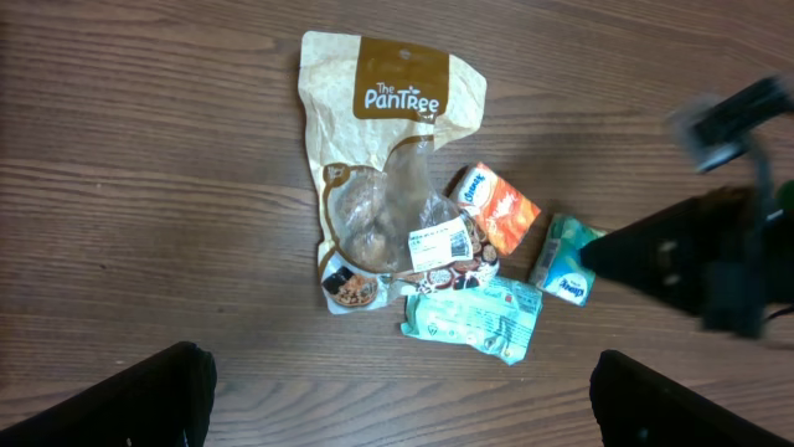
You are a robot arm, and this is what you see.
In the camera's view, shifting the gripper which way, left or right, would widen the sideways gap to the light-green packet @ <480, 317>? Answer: left
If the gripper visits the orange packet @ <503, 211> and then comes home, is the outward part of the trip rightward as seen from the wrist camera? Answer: yes
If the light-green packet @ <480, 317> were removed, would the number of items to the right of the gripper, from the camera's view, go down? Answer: yes
